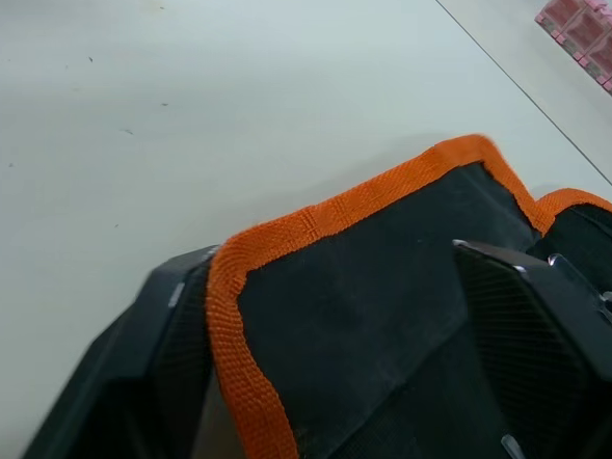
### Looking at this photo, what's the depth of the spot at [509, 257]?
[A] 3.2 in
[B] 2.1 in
[A]

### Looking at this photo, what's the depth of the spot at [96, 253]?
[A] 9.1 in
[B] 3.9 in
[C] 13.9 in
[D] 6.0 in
[B]

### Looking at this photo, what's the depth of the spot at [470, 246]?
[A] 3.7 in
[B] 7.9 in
[A]

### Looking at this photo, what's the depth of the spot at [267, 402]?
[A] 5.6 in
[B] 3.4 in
[B]

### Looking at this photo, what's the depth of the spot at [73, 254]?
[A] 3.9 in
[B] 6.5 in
[A]

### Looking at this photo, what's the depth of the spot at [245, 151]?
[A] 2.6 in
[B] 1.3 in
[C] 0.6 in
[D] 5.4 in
[D]

